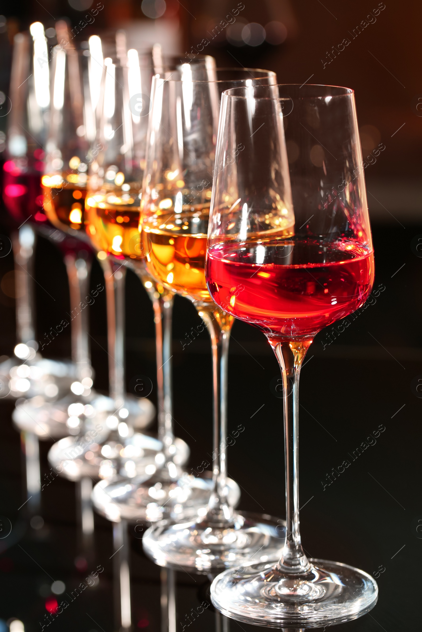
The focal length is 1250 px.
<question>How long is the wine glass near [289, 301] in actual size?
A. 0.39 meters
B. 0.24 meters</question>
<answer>B</answer>
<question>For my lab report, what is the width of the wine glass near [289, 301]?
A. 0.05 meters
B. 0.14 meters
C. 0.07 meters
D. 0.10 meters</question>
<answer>C</answer>
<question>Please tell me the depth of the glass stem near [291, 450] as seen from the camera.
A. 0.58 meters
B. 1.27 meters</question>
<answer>A</answer>
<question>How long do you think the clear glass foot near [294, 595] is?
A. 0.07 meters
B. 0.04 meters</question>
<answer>A</answer>
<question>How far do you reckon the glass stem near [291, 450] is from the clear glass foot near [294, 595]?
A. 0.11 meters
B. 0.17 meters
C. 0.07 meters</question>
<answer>C</answer>
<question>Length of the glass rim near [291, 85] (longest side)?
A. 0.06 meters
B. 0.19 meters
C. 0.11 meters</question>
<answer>A</answer>
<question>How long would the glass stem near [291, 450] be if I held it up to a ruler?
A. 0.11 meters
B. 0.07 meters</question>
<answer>A</answer>
